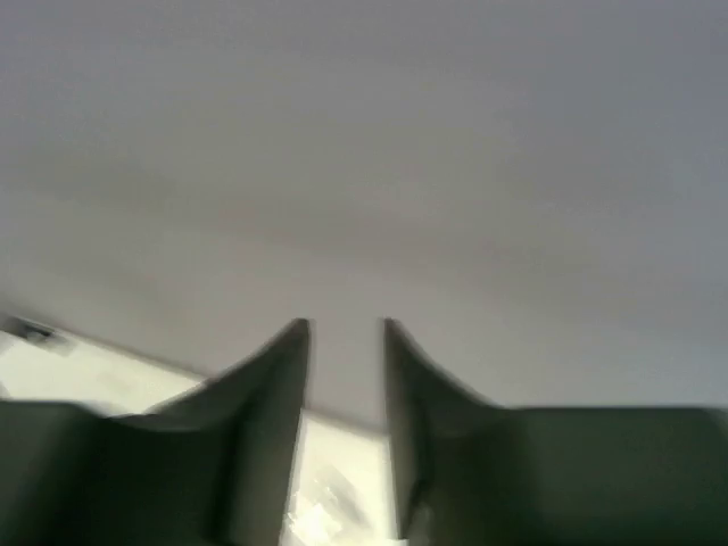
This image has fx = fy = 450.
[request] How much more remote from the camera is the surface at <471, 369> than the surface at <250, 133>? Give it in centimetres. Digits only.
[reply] 10.1
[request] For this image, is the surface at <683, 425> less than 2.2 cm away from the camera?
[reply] No
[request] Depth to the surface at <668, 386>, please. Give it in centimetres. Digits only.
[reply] 41.9
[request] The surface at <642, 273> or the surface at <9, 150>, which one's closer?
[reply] surface at <642, 273>
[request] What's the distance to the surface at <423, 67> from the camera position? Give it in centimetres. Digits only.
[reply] 31.2
